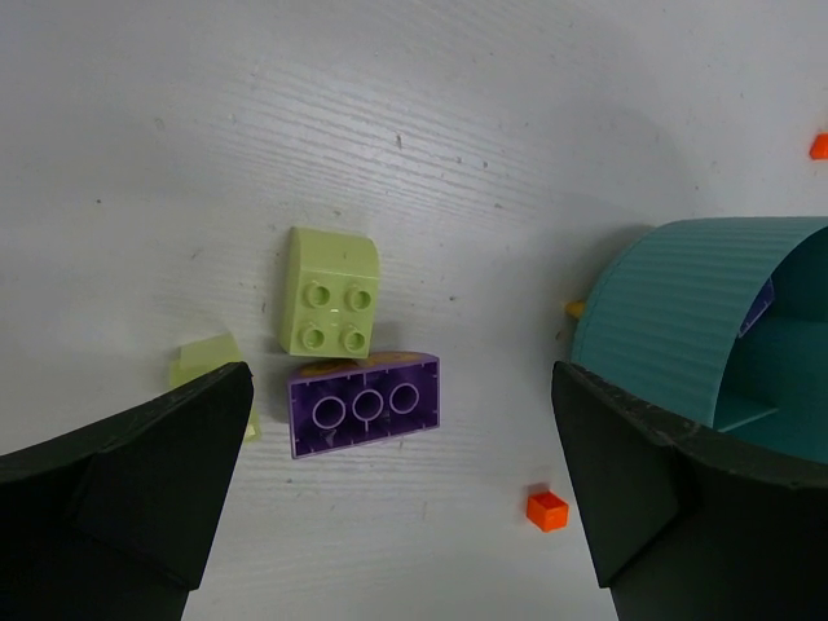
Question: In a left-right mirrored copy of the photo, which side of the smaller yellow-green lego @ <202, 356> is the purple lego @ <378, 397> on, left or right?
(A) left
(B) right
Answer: A

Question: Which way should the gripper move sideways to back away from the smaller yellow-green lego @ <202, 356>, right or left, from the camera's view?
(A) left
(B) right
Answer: B

